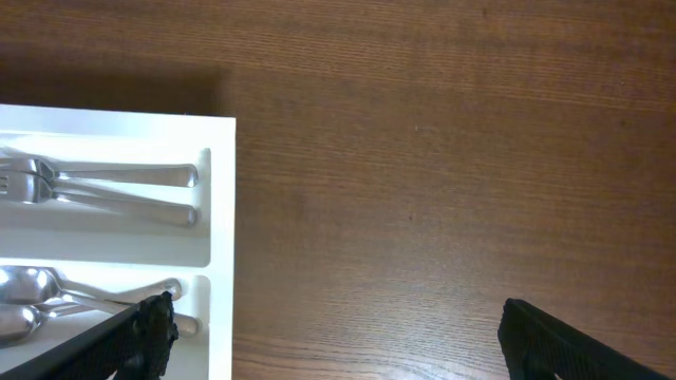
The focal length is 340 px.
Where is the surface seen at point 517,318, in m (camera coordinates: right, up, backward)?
(0.046, -0.033, -0.086)

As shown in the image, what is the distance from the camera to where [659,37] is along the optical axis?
294 mm

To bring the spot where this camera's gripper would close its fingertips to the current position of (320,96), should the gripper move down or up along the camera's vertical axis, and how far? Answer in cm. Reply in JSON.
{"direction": "up", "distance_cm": 11.6}

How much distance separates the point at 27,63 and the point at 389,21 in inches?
12.61

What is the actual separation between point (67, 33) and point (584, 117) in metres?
0.46

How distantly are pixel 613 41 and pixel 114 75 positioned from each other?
43.8 centimetres

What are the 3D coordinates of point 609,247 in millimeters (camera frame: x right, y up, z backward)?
(252, -54, -310)

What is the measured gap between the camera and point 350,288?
0.32 m

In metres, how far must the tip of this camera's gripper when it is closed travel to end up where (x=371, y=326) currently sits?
0.24

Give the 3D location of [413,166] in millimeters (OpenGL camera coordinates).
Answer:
(70, 20, -305)

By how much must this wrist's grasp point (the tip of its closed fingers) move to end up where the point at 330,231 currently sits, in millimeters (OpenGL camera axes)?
(-4, -4, -216)

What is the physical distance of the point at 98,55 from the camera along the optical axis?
29.9cm

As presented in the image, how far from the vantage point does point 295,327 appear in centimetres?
31.9

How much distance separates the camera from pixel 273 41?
29.7 centimetres

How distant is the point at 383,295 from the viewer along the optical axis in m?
0.32

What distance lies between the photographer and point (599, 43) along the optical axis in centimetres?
29.5

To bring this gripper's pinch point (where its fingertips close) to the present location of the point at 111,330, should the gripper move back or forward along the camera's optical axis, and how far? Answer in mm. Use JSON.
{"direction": "back", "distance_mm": 25}

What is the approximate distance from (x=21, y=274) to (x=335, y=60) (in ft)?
1.09

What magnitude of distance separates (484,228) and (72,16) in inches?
16.16

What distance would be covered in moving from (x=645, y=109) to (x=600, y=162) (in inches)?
2.33

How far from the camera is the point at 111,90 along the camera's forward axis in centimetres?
30.2

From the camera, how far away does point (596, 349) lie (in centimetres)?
6.4
